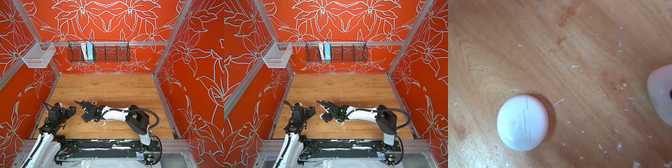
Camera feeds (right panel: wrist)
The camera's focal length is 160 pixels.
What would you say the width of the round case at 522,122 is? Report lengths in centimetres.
Approximately 4.9 centimetres.
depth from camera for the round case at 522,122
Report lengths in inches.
Depth: 6.0 inches.
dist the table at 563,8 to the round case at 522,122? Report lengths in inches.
Straight line: 5.2 inches.
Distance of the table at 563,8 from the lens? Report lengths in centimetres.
19.4 centimetres.
